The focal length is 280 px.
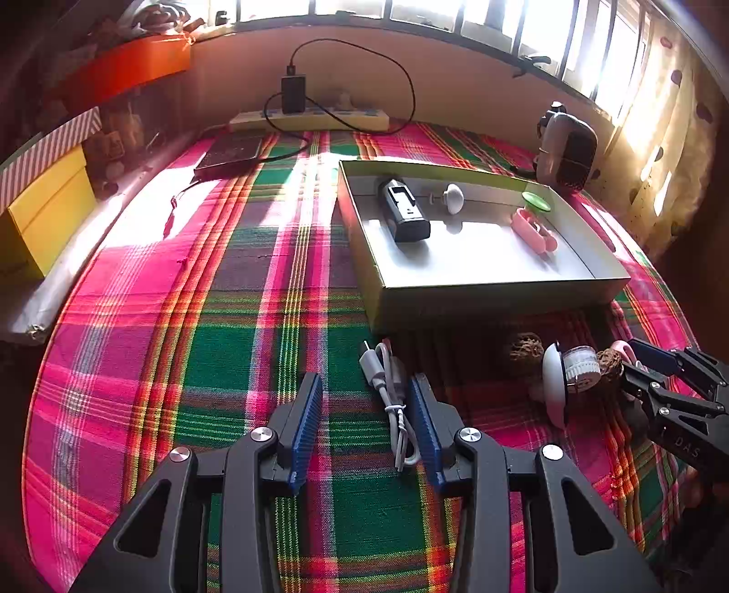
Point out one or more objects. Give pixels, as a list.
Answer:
- bundled white cable [391,392]

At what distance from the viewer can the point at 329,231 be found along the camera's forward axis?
0.202 meters

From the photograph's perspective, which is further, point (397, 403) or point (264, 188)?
point (264, 188)

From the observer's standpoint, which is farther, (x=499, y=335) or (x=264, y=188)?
(x=264, y=188)

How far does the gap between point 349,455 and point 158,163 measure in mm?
468

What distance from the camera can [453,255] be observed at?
0.198 meters

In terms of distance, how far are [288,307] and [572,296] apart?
0.194m

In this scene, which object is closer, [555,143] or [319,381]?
[319,381]

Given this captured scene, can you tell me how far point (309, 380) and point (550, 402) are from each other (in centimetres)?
11.7

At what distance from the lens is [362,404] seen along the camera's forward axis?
0.415 ft

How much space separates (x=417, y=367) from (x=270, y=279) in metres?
0.102

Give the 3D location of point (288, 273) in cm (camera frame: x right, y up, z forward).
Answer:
(-4.8, 2.3, 17.3)

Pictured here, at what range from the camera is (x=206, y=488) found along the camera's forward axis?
0.200ft

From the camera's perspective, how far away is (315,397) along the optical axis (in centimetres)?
10.7

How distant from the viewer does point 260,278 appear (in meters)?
0.168

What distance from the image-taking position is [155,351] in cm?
12.7

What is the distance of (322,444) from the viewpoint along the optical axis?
0.113 meters

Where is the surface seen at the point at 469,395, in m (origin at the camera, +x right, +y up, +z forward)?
(0.054, -0.044, 0.133)
